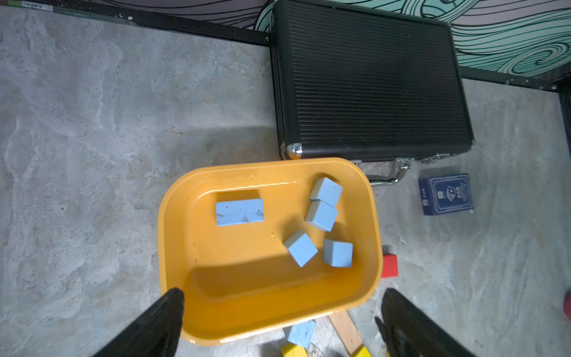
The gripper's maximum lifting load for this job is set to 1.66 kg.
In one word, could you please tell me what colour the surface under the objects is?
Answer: Grey
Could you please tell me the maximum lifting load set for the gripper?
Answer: 1.66 kg
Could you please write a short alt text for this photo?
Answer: A bin holding several light blue blocks sits beside a black case on a grey surface.
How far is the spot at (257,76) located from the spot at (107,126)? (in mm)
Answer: about 211mm
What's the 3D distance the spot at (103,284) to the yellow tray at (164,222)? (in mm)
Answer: about 123mm
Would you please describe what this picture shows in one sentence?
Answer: Seen from above, a yellow-orange bin with light blue blocks inside sits on a grey surface near a black case, a small dark blue box and some loose coloured blocks.
